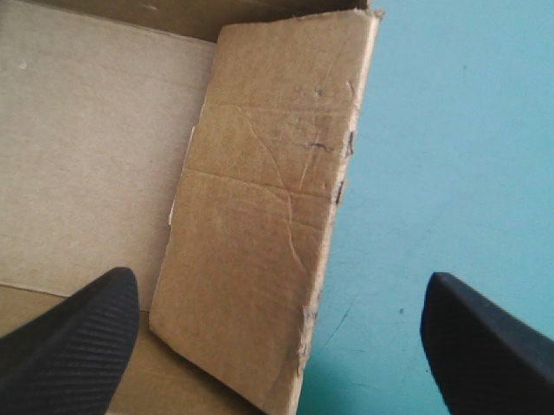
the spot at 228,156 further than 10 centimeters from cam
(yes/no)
yes
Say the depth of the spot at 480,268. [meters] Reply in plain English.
The spot at 480,268 is at a depth of 0.296 meters.
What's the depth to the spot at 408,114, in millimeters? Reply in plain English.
The estimated depth of the spot at 408,114 from the camera is 292 millimeters.
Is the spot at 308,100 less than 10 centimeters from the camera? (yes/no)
no
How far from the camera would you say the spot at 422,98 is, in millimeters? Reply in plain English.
Relative to the camera, the spot at 422,98 sits at a depth of 293 millimeters.
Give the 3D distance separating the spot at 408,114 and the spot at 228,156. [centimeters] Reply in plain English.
Between the spot at 408,114 and the spot at 228,156, the distance is 13.8 centimeters.
